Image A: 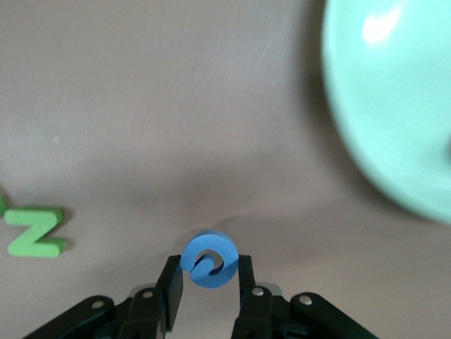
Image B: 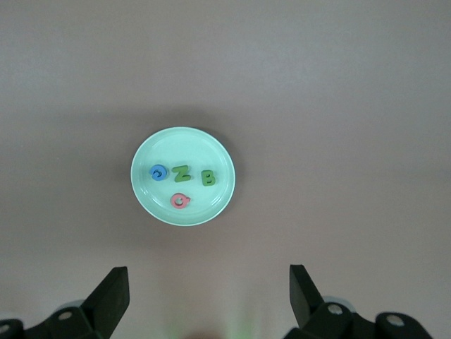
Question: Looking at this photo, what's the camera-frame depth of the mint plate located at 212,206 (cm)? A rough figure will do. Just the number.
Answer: 55

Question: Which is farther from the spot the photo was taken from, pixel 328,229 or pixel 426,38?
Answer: pixel 328,229

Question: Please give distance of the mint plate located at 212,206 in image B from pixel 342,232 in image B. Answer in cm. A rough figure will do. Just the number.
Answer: 28

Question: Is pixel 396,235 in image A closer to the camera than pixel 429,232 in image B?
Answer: Yes

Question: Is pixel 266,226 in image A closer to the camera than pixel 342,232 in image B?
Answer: Yes

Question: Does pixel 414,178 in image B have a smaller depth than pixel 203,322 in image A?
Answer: No

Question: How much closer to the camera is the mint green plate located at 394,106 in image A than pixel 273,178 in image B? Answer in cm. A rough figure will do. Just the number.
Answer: 39

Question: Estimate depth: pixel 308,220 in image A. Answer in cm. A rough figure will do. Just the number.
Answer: 17

